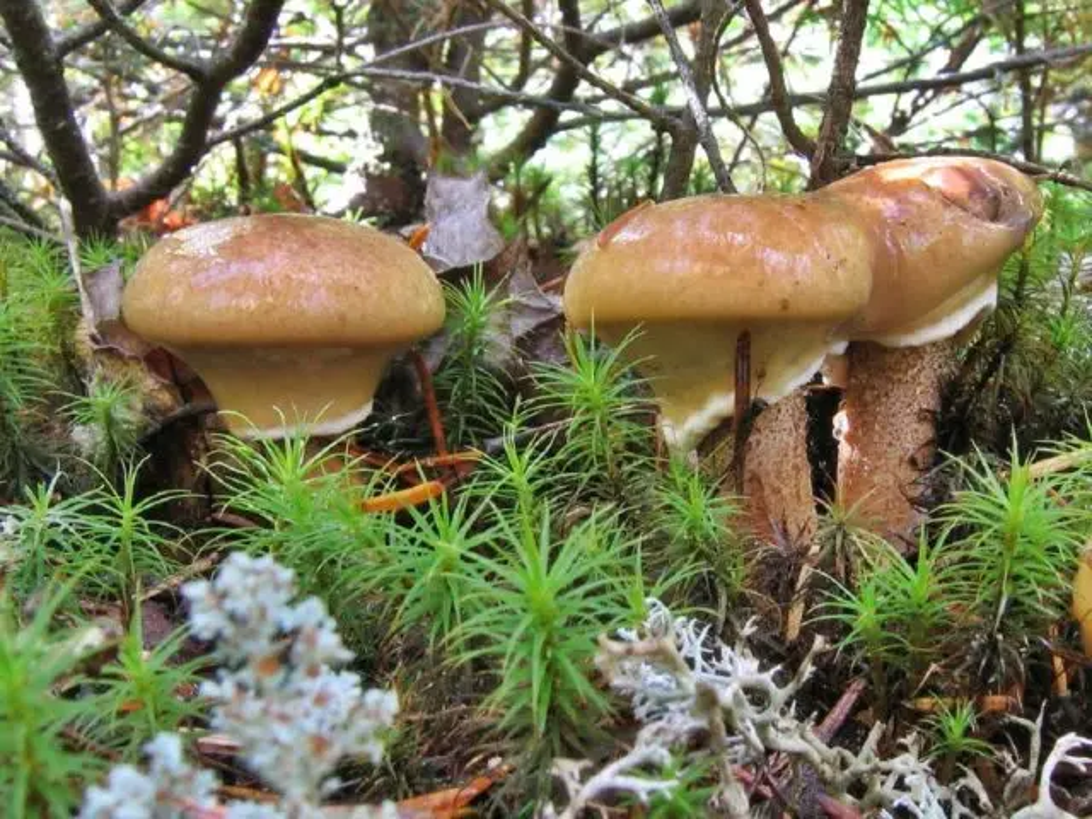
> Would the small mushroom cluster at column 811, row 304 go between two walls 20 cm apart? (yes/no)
yes
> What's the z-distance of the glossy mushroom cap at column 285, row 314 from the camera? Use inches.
The glossy mushroom cap at column 285, row 314 sits about 12.7 in away.
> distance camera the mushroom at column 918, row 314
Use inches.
Somewhere near 13.2 in.
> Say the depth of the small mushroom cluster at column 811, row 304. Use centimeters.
Estimated at 30.7 cm.
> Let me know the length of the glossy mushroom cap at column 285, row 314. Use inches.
It measures roughly 2.7 in.
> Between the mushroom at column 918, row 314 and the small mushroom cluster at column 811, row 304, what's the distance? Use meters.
Somewhere around 0.040 m.
